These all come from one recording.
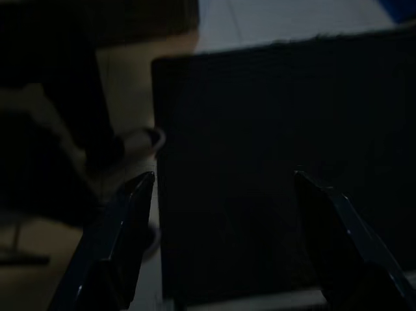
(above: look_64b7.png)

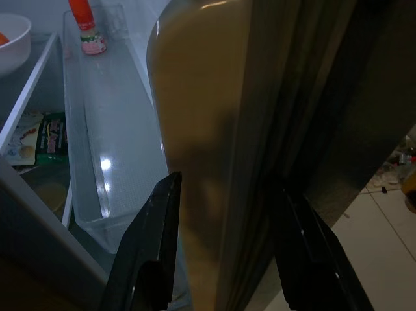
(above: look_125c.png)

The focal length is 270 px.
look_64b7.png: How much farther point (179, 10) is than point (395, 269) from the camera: 81.2 centimetres.
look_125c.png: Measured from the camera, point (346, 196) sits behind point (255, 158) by 2.6 centimetres.
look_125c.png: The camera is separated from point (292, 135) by 9.9 centimetres.
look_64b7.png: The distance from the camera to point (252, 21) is 96.8 centimetres.
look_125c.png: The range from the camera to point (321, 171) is 10.7 centimetres.
